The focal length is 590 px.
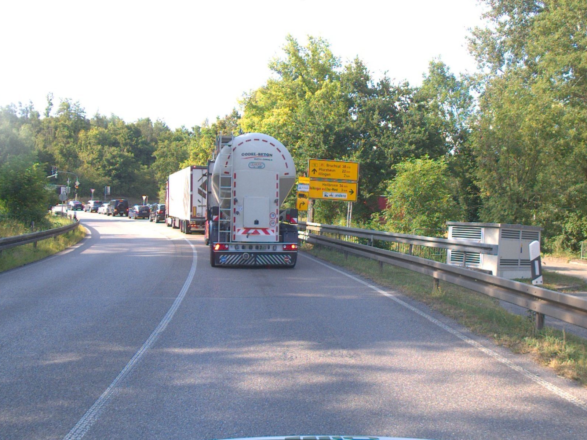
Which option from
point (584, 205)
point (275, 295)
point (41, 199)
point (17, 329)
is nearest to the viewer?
point (17, 329)

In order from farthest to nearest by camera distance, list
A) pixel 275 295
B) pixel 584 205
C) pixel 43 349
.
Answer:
1. pixel 584 205
2. pixel 275 295
3. pixel 43 349

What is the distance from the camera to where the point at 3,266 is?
16125 millimetres

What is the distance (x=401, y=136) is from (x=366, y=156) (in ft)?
9.86

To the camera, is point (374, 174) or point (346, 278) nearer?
point (346, 278)

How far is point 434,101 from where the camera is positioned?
45.7 metres

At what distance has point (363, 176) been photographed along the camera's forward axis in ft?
120

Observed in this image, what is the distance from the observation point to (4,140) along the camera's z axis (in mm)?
56780

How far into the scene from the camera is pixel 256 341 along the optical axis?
24.1 feet

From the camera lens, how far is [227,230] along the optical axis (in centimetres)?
1664

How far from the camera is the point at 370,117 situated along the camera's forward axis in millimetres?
39383

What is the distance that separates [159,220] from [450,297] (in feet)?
156

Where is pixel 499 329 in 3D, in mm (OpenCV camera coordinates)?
(2752, 1395, 7899)

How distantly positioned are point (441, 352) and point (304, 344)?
5.28 ft

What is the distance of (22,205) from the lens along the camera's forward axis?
3038 cm

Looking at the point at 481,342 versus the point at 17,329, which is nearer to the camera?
the point at 481,342

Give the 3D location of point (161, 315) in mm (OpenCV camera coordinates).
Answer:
(-2022, 1395, 9156)

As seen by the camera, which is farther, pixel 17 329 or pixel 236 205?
pixel 236 205

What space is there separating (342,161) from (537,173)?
11606 mm

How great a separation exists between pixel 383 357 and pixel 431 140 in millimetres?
37021

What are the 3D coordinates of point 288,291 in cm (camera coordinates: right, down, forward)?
(-10, 139, 1214)

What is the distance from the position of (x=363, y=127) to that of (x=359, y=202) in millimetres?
4858

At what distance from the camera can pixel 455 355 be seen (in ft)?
22.2
